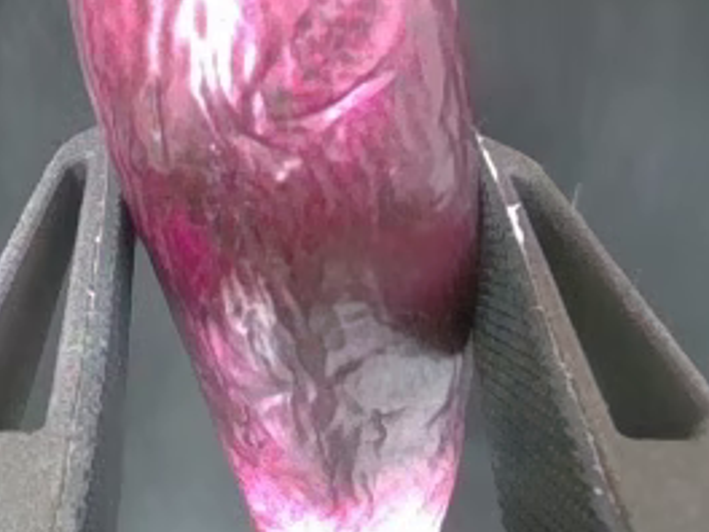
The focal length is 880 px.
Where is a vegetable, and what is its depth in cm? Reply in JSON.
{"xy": [275, 221], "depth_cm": 9.7}
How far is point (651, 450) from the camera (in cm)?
8.0
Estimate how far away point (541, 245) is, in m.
0.110
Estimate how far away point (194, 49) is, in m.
0.090
